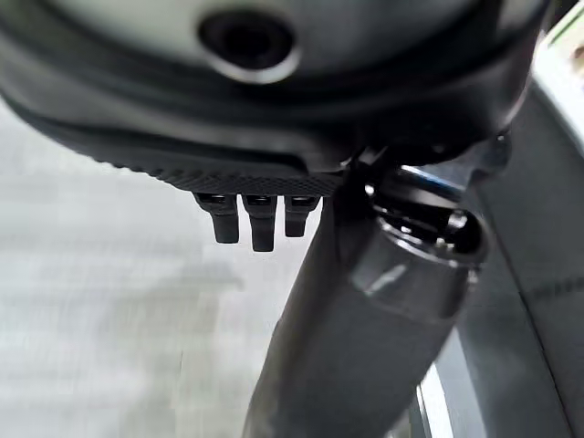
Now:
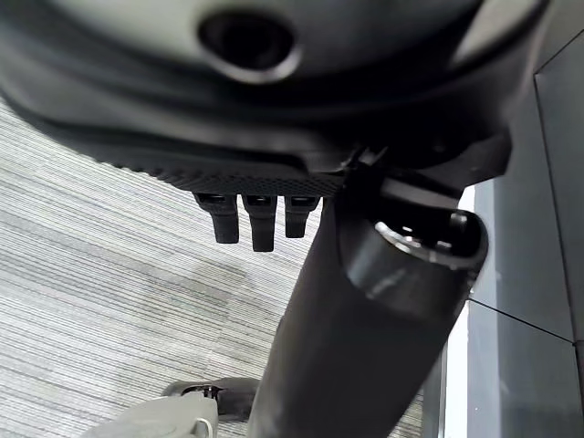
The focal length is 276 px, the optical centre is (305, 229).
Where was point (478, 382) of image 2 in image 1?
[467, 388]
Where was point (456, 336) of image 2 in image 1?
hidden
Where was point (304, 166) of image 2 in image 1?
on the gripper
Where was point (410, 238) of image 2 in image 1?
moved
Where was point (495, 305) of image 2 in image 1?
hidden
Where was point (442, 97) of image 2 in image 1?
on the gripper
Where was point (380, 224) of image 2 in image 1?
moved
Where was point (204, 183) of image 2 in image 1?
on the gripper
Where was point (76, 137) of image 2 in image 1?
on the gripper
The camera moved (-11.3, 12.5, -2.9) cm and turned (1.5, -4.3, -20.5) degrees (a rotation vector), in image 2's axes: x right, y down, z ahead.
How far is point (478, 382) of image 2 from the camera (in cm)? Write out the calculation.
Same point in image 1: (467, 388)
Lens distortion: small
Corrected for the turn = (467, 388) rotated by (-1.5, 4.3, 20.5) degrees = (426, 458)
Shift in y = 458 - 382 = 76 px
Pixels from centre = 458 - 229 = 229 px
Depth = (focal length * move down - pixels from centre * move ahead) / shift = (276 * 12.5 - 229 * (-2.9)) / 76 = (3450 - (-664.1)) / 76 = 4114.1 / 76 = 54.1 cm
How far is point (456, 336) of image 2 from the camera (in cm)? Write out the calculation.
Same point in image 1: hidden, so can't triangulate
Estimated depth ~ 57.6 cm
